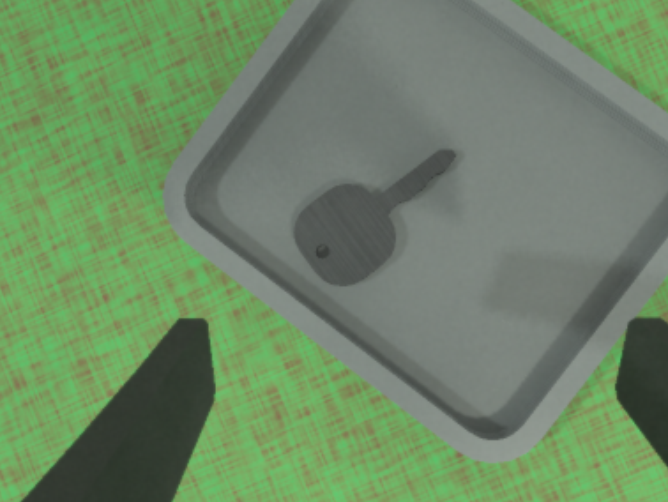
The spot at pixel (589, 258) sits 15 centimetres from the camera.
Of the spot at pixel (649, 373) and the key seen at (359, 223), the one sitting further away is the key seen at (359, 223).
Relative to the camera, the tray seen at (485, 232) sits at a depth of 15 centimetres.
